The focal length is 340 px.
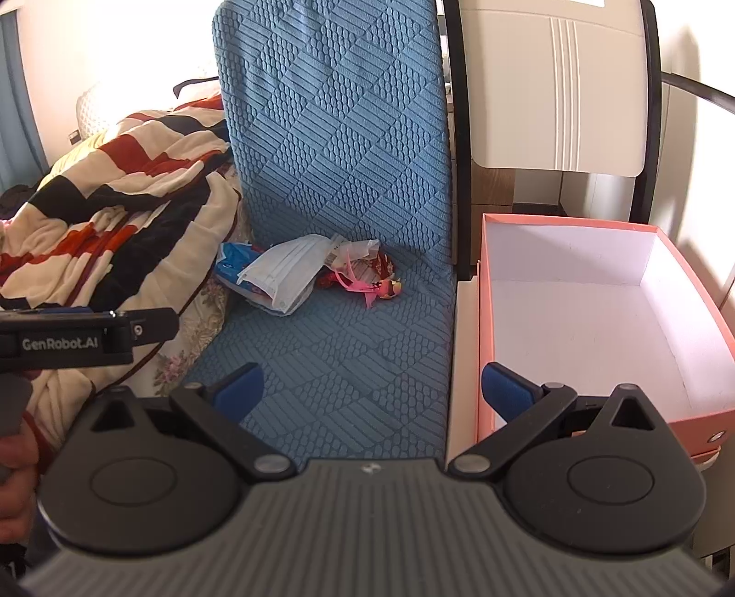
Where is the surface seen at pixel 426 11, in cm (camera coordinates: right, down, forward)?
(7.2, -36.2, 34.7)

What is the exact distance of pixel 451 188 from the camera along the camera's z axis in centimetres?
49.2

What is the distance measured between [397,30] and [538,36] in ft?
0.65

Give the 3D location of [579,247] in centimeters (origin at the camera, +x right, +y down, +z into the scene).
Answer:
(32.1, -5.3, 46.0)

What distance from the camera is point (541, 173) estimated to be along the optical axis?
4.246 feet

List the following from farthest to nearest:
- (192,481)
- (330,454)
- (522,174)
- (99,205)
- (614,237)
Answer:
(522,174), (99,205), (614,237), (330,454), (192,481)

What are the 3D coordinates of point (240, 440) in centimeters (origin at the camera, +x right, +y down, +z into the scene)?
(-2.7, 3.3, 6.1)

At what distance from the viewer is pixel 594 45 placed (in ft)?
1.05

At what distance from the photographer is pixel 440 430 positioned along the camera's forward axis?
0.35m

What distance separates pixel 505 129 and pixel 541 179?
3.492ft

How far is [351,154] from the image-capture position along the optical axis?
498 millimetres

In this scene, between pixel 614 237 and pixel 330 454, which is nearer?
pixel 330 454

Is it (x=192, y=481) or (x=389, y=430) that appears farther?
(x=389, y=430)

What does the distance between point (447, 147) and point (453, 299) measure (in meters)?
0.23

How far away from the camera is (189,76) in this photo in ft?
3.79

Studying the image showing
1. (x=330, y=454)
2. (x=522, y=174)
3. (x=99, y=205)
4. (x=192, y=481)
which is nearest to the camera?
(x=192, y=481)

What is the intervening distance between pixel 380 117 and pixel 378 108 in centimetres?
1.4

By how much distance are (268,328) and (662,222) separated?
80.7 centimetres

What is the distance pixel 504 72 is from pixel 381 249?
0.35 metres

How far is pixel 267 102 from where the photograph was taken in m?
0.47

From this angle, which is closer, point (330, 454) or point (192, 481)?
point (192, 481)

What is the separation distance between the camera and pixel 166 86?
3.897 ft

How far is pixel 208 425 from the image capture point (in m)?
0.06
